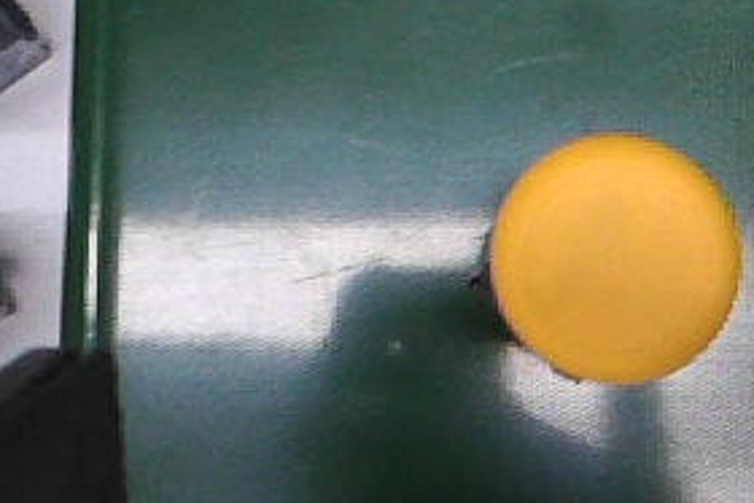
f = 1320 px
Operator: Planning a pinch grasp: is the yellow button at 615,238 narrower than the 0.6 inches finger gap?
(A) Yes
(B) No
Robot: (B)
